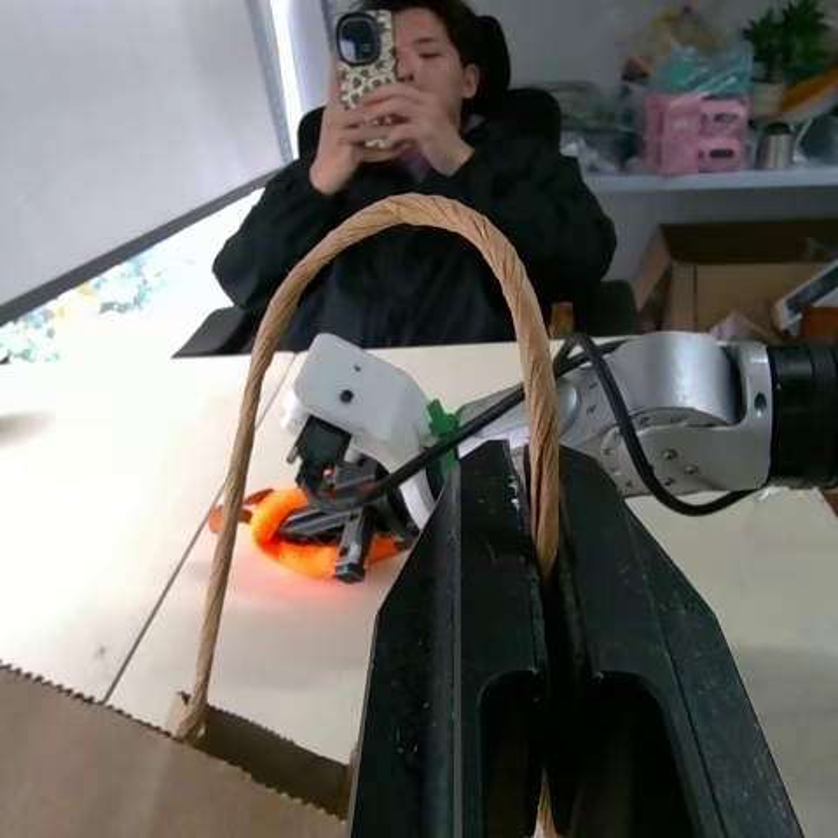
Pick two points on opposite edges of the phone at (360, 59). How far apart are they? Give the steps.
True size ≈ 7.4 cm
Endpoints: (337, 61), (394, 57)
Apparent size = sqrt((394 - 337)^2 + (61 - 57)^2) = 57 px
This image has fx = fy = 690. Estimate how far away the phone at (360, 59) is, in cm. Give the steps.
Distance = focal length * true size / apparent size = 690 * 7.4 / 57 = 89.6 cm
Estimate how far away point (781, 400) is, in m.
0.26
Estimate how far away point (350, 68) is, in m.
0.86
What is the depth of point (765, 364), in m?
0.26
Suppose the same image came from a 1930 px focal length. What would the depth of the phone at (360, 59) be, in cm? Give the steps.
Distance = focal length * true size / apparent size = 1930 * 7.4 / 57 = 250.6 cm
